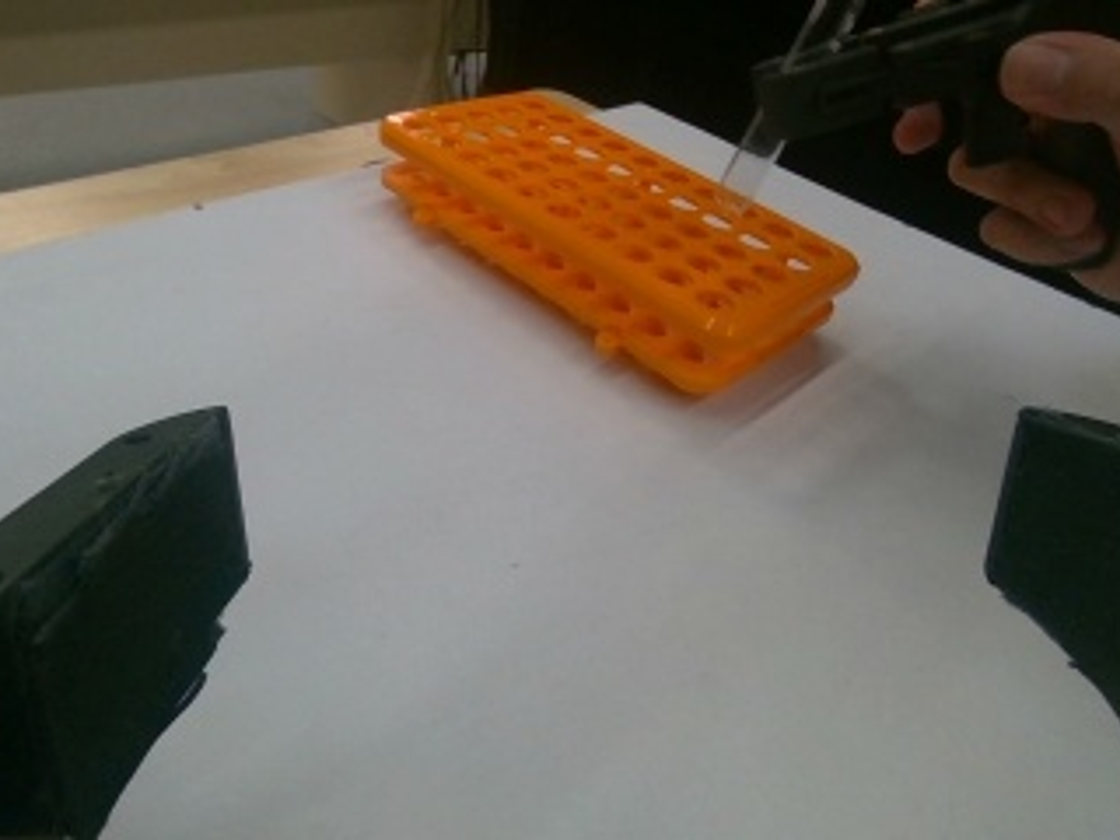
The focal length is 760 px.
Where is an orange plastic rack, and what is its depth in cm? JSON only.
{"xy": [701, 285], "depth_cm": 33.1}
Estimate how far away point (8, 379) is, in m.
0.294
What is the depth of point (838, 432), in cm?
34.6
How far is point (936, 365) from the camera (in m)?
0.401
